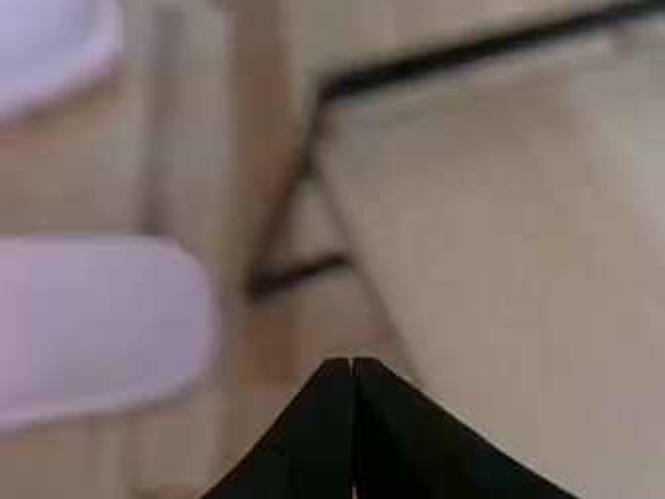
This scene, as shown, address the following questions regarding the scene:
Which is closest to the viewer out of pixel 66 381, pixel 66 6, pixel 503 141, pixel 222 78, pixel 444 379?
pixel 444 379

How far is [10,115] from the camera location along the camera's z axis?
1.098 feet

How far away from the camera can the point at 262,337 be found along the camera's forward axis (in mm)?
326

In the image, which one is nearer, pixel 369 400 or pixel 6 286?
pixel 369 400

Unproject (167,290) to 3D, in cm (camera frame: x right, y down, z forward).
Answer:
(-7.6, 1.9, 29.2)

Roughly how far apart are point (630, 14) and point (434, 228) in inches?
3.95

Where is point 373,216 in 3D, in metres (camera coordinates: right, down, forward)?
(0.012, -0.010, 0.198)

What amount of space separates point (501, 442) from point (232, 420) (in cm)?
16.2

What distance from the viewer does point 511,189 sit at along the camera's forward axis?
8.39 inches

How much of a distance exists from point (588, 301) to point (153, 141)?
24.6cm

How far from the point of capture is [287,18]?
1.336ft

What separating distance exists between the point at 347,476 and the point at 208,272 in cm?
27.6

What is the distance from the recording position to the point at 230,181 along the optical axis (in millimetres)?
356

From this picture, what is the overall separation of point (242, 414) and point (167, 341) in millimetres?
55

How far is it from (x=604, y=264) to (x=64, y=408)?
22.0 centimetres

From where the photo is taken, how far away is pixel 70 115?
34.8 centimetres

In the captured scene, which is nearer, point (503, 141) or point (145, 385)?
point (503, 141)

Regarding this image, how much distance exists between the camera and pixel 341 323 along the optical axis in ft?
1.114

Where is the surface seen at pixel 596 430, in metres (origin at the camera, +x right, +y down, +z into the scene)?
(0.077, 0.053, 0.188)

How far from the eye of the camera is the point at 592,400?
0.191m

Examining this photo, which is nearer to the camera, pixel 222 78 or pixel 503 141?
pixel 503 141

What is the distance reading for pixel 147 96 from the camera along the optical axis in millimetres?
364

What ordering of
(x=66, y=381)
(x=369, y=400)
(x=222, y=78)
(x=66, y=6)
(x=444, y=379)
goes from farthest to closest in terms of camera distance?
(x=222, y=78) → (x=66, y=6) → (x=66, y=381) → (x=444, y=379) → (x=369, y=400)
